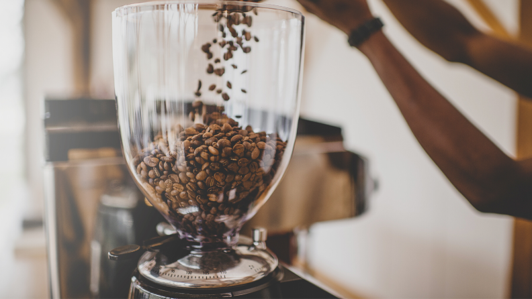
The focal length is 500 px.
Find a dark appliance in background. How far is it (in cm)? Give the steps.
Position in the image: (117, 200)
Edges: (47, 203), (367, 198)
Apparent span = √((367 − 47)² + (203 − 198)²) = 320 px
Actual span ≈ 54.1 cm
Depth = focal length × actual span / apparent span = 500 × 54.1 / 320 = 84.5 cm
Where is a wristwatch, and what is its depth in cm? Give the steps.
Position in the image: (365, 31)
Edges: (349, 43), (380, 20)
Apparent span = √((380 − 349)² + (43 − 20)²) = 39 px
Actual span ≈ 6.3 cm
Depth = focal length × actual span / apparent span = 500 × 6.3 / 39 = 80.8 cm
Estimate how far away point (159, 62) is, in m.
0.603
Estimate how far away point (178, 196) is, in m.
0.601
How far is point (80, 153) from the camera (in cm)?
85.2
